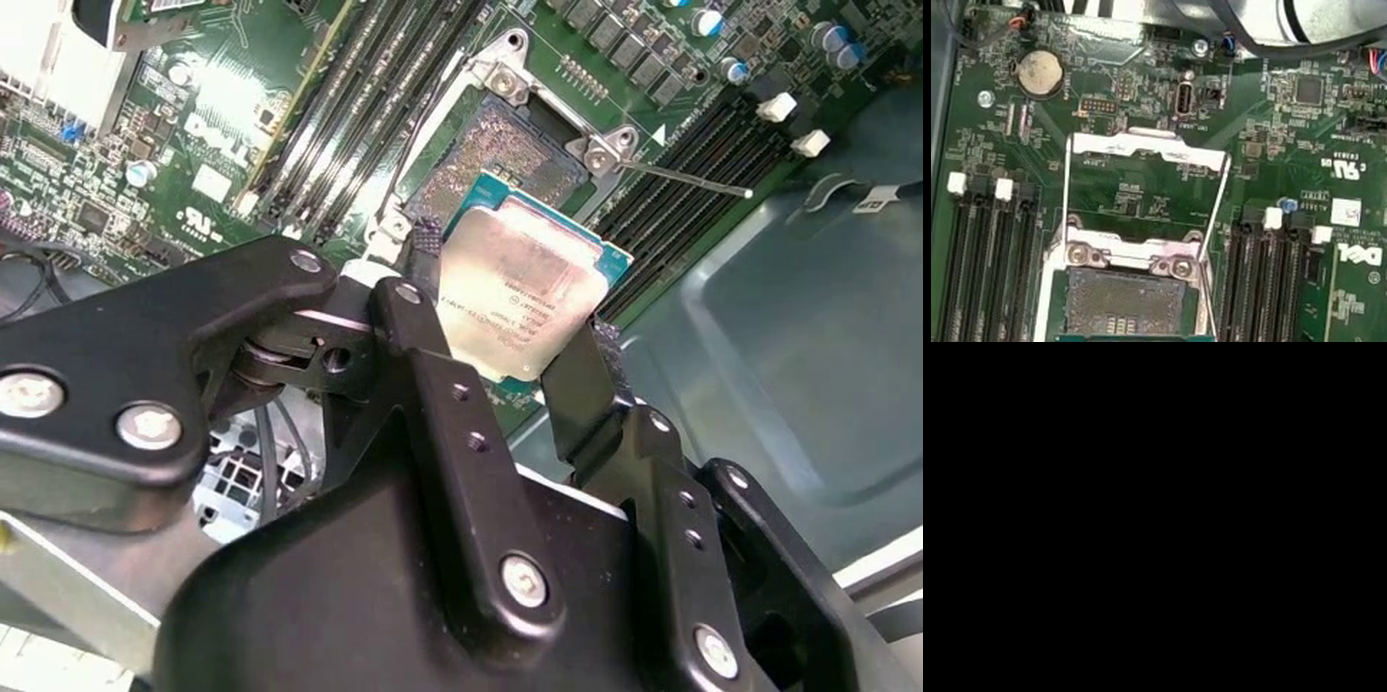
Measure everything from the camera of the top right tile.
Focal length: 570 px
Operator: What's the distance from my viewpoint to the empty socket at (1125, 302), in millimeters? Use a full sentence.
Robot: In this image, the depth of the empty socket at (1125, 302) is roughly 249 mm.
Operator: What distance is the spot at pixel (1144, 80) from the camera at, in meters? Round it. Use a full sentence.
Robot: Along the camera's viewing axis, the spot at pixel (1144, 80) is 0.26 m out.
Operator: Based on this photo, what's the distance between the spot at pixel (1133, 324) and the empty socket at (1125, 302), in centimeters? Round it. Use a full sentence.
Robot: distance from the spot at pixel (1133, 324) to the empty socket at (1125, 302) is roughly 1 cm
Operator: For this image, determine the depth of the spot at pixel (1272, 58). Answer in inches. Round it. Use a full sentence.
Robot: The camera is separated from the spot at pixel (1272, 58) by 10 in.
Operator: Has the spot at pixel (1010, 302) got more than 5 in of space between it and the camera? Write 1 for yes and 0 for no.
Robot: 1
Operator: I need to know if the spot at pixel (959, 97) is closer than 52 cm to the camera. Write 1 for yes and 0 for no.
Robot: 1
